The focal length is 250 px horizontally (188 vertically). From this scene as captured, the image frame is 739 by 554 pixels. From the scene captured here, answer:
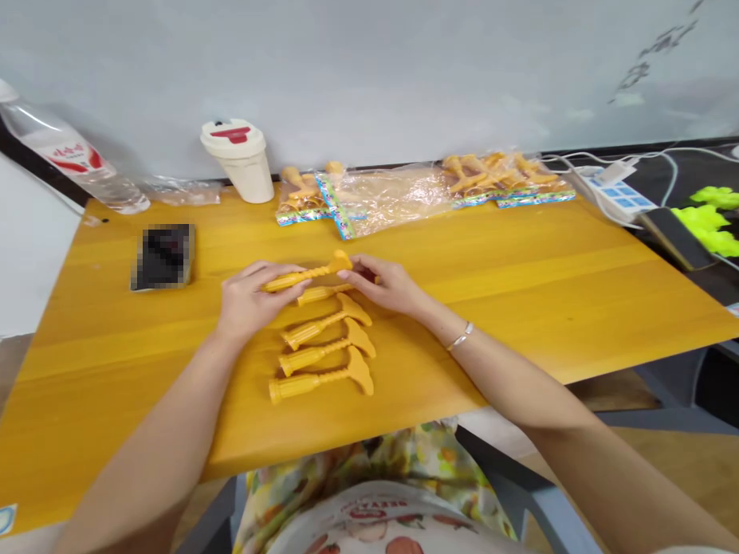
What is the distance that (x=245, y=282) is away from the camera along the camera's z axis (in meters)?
0.257

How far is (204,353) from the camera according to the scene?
24.9 cm

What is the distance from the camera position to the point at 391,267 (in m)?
0.296

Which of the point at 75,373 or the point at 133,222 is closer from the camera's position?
the point at 75,373

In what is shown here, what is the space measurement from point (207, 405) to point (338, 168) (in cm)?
52.3

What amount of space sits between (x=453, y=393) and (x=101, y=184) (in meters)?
0.644

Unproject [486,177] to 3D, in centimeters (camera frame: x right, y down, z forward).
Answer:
(22.7, -25.6, 50.9)

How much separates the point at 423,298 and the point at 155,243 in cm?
48.0

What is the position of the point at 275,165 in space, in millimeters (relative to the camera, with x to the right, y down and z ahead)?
(-186, -289, 486)

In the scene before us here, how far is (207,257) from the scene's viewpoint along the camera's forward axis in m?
0.401

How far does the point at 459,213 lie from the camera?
0.501 m

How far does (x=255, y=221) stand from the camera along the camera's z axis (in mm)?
460

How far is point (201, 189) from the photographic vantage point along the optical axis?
46.9 cm

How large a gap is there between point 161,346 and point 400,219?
1.439 feet

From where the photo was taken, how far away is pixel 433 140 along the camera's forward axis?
1047 mm

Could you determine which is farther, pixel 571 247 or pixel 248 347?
pixel 571 247

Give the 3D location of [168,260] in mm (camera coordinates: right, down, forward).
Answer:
(-353, -39, 420)

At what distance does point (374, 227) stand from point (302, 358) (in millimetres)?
301

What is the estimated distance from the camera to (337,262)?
11.06 inches

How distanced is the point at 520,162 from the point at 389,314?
520 millimetres
